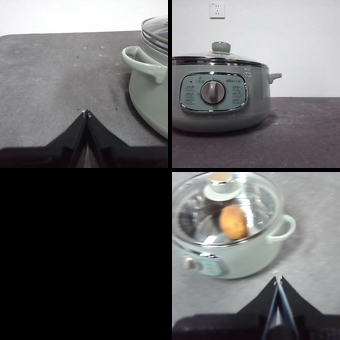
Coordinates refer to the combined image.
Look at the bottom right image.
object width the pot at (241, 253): 0.230 meters.
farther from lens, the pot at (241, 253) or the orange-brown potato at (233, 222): The orange-brown potato.
